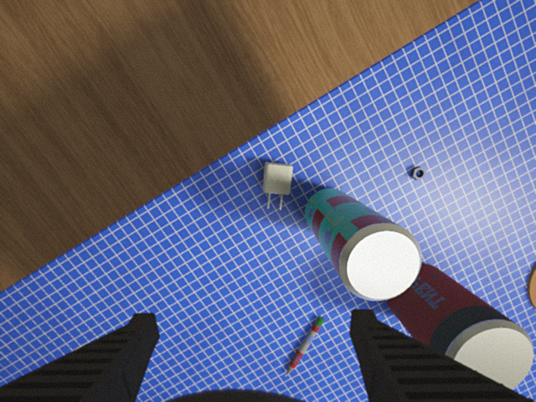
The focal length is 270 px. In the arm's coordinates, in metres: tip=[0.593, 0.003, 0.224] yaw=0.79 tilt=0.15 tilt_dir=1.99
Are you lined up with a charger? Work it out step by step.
Charger: pixel (277, 179)
Where the gripper would land: (255, 212)
Gap right in the picture ~ 0.024 m
Gap up in the picture ~ 0.039 m
Picture right, in the arm's axes = (cos(yaw), sin(yaw)) = (cos(0.79), sin(0.79)) = (0.704, 0.710)
Picture up, in the arm's axes = (-sin(yaw), cos(yaw)) = (-0.710, 0.704)
Move = gap right * picture right + gap up * picture up = 0.024 * (0.704, 0.710) + 0.039 * (-0.710, 0.704) = (-0.011, 0.044) m
Goal = tip + move = (0.593, 0.003) + (-0.011, 0.044) = (0.582, 0.047) m
Distance to move = sqrt((-0.011)**2 + 0.044**2) = 0.045 m
Lined up (within 0.02 m)? 0.045 >= 0.02, so no
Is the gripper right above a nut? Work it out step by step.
Nut: pixel (420, 175)
Where the gripper would land: (255, 212)
Gap right in the picture ~ 0.178 m
Gap up in the picture ~ 0.035 m
Picture right, in the arm's axes = (cos(yaw), sin(yaw)) = (cos(0.79), sin(0.79)) = (0.704, 0.710)
Picture up, in the arm's axes = (-sin(yaw), cos(yaw)) = (-0.710, 0.704)
Move = gap right * picture right + gap up * picture up = 0.178 * (0.704, 0.710) + 0.035 * (-0.710, 0.704) = (0.100, 0.151) m
Goal = tip + move = (0.593, 0.003) + (0.100, 0.151) = (0.693, 0.154) m
Distance to move = sqrt(0.100**2 + 0.151**2) = 0.181 m
Lined up (within 0.02 m)? 0.181 >= 0.02, so no
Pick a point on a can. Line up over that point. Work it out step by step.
Can: pixel (363, 245)
Where the gripper would land: (255, 212)
Gap right in the picture ~ 0.067 m
Gap up in the picture ~ 0.012 m (as if seen from straight overhead; perspective puts the point's pixel below the landing spot)
Picture right, in the arm's axes = (cos(yaw), sin(yaw)) = (cos(0.79), sin(0.79)) = (0.704, 0.710)
Picture up, in the arm's axes = (-sin(yaw), cos(yaw)) = (-0.710, 0.704)
Move = gap right * picture right + gap up * picture up = 0.067 * (0.704, 0.710) + 0.012 * (-0.710, 0.704) = (0.039, 0.056) m
Goal = tip + move = (0.593, 0.003) + (0.039, 0.056) = (0.632, 0.059) m
Distance to move = sqrt(0.039**2 + 0.056**2) = 0.068 m
Lined up before the move (within 0.02 m)? 0.068 >= 0.02, so no
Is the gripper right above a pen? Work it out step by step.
Pen: pixel (305, 344)
Where the gripper would land: (255, 212)
Gap right in the picture ~ 0.052 m
Gap up in the picture ~ -0.164 m
Picture right, in the arm's axes = (cos(yaw), sin(yaw)) = (cos(0.79), sin(0.79)) = (0.704, 0.710)
Picture up, in the arm's axes = (-sin(yaw), cos(yaw)) = (-0.710, 0.704)
Move = gap right * picture right + gap up * picture up = 0.052 * (0.704, 0.710) + (-0.164) * (-0.710, 0.704) = (0.153, -0.079) m
Goal = tip + move = (0.593, 0.003) + (0.153, -0.079) = (0.746, -0.076) m
Distance to move = sqrt(0.153**2 + (-0.079)**2) = 0.172 m
Lined up (within 0.02 m)? 0.172 >= 0.02, so no
